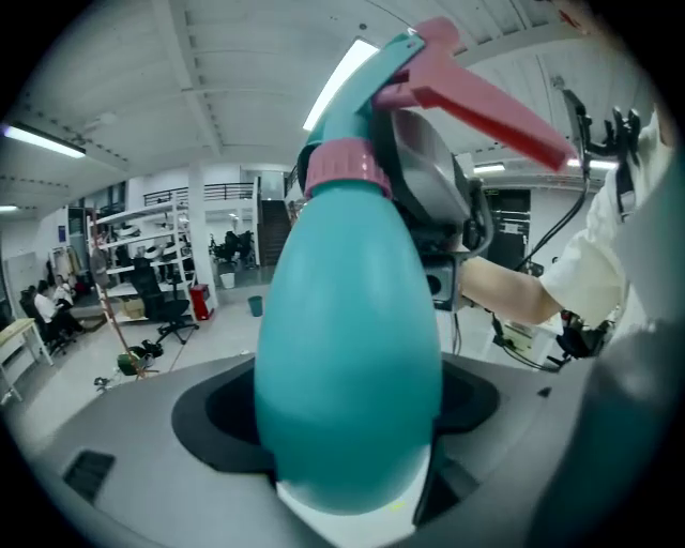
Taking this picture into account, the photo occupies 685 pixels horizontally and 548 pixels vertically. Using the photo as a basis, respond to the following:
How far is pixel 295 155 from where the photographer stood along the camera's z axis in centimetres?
277.5

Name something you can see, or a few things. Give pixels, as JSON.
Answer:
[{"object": "pink trigger", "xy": [483, 101]}, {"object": "pink collar", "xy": [346, 169]}]
